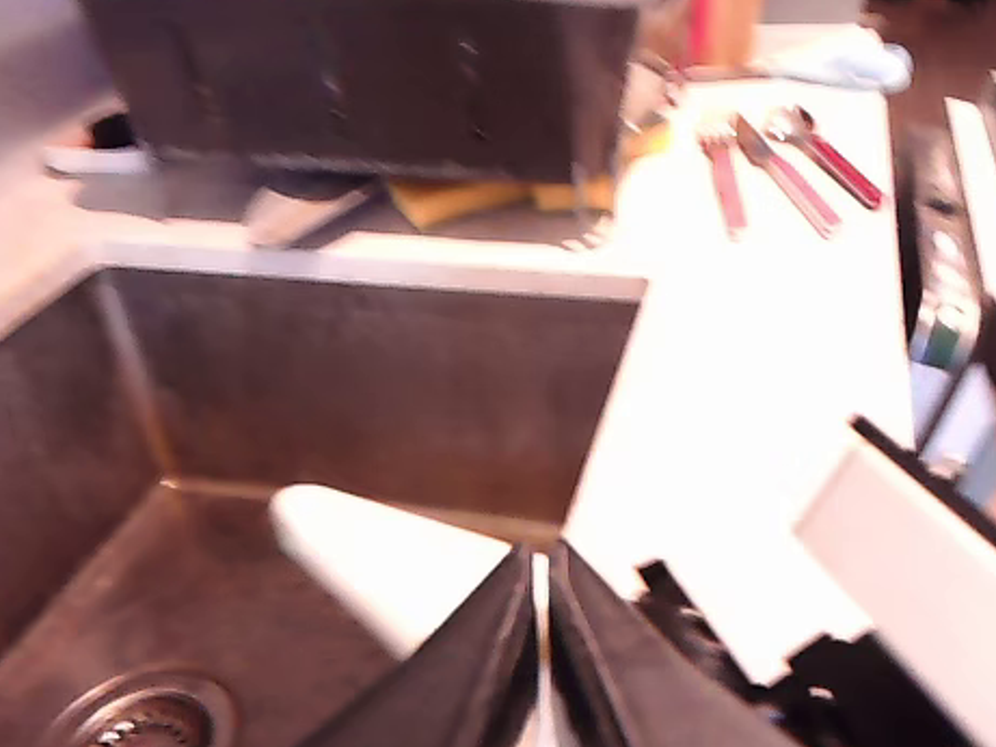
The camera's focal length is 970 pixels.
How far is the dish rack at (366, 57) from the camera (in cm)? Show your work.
Actual span ≈ 32.1 cm
Edge pixels: (93, 33), (618, 116)
Apparent span = √((618 − 93)² + (116 − 33)²) = 532 px
Depth = focal length × actual span ÷ apparent span = 970 × 32.1 ÷ 532 = 58.5 cm
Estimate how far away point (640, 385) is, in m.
0.449
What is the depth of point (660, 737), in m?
0.082
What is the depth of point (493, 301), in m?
0.587
